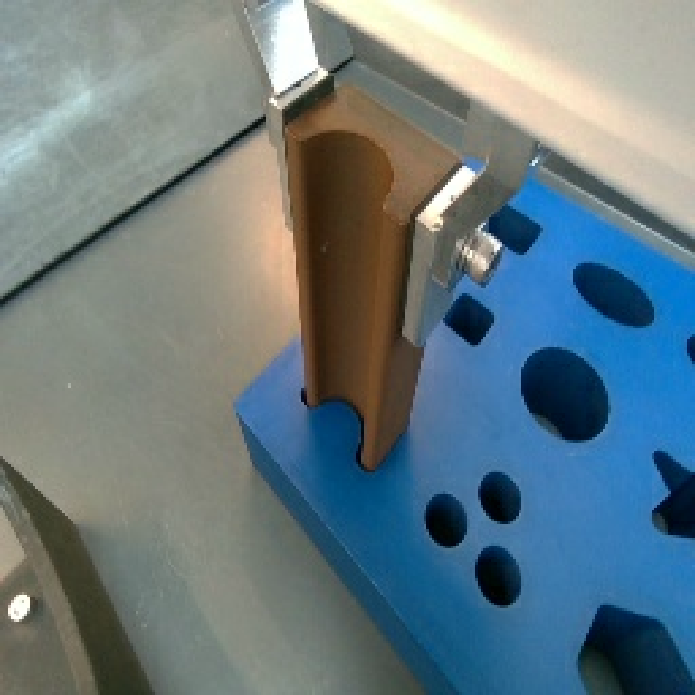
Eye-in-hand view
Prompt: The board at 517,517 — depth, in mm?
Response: ~179 millimetres

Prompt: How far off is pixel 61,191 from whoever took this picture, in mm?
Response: ~335 millimetres

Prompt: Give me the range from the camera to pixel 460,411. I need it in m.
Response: ~0.202 metres

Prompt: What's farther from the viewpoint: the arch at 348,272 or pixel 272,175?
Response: pixel 272,175

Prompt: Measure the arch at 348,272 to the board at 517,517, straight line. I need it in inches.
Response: ~4.2 inches

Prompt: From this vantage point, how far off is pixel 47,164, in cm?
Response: ~33.3 centimetres

